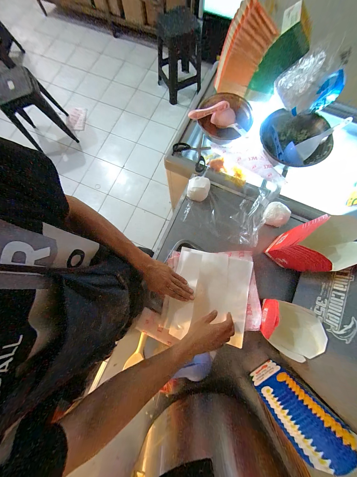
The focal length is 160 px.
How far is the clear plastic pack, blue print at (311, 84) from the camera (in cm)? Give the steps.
Opposite edges: (283, 106), (349, 52)
Physical span ≈ 27.4 cm
Span in the image = √((349 - 283)² + (106 - 52)²) = 85 px
Distance from the camera = focal length × physical span / span in the image = 160 × 27.4 / 85 = 51.6 cm
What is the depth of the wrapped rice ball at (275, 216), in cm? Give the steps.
Opposite edges: (263, 214), (291, 214)
Physical span ≈ 9.8 cm
Span in the image = 291 - 263 = 28 px
Distance from the camera = focal length × physical span / span in the image = 160 × 9.8 / 28 = 56.0 cm
